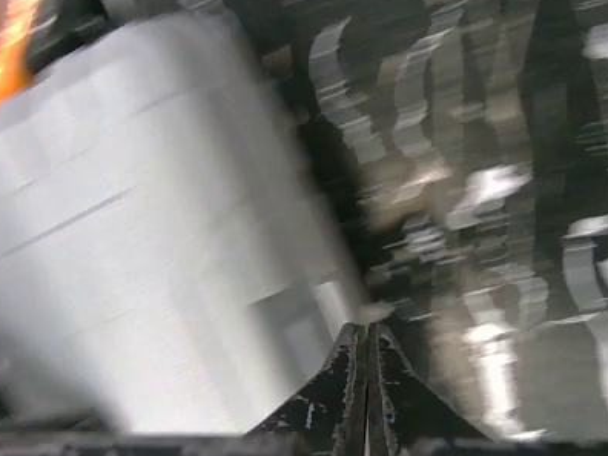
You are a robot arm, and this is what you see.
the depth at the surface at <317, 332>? 16cm
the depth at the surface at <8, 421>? 20cm
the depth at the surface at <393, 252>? 18cm
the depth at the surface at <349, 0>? 17cm
